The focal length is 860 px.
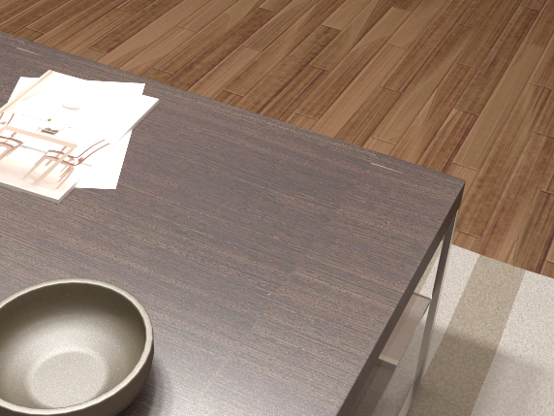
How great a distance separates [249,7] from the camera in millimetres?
3183

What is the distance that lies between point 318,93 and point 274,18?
521 millimetres

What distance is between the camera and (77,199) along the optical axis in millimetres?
1404

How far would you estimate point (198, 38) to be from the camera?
298 cm

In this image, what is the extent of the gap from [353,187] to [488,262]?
0.81m

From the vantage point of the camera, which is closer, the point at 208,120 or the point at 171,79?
the point at 208,120

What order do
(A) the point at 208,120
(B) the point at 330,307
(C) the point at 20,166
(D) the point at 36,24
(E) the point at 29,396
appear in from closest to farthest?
(E) the point at 29,396 < (B) the point at 330,307 < (C) the point at 20,166 < (A) the point at 208,120 < (D) the point at 36,24

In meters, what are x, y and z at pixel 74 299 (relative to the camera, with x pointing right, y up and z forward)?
(-0.27, -0.12, 1.16)

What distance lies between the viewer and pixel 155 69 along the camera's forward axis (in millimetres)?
2810

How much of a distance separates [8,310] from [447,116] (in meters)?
1.82

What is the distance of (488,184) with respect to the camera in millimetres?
2403

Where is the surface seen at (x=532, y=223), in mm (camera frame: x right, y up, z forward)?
(686, -42, 2278)

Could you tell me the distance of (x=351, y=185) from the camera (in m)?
1.46

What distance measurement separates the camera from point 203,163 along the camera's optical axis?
4.90 feet

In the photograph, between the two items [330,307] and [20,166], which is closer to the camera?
[330,307]

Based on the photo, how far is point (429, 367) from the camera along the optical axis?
1.87 metres

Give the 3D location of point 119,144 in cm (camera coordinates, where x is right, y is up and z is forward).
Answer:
(-28, 11, 153)

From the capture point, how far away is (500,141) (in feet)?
8.45

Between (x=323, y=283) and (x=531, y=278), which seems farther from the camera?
(x=531, y=278)

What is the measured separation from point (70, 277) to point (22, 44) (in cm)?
71

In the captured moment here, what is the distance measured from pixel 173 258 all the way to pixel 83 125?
38 cm

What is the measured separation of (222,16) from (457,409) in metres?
1.83

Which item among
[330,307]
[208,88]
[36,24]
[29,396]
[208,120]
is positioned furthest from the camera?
[36,24]
